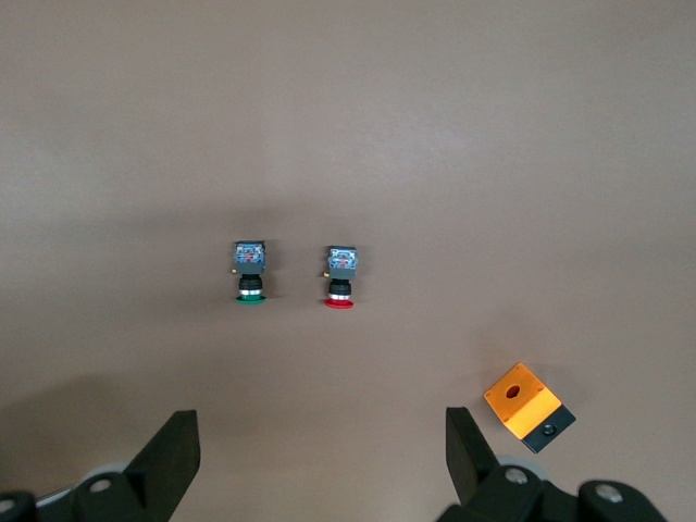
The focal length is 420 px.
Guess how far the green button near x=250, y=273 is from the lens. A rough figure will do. about 52 centimeters
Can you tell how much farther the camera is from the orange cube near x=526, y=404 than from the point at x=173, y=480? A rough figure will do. about 40 centimeters
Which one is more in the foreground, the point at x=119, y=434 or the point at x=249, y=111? the point at x=249, y=111
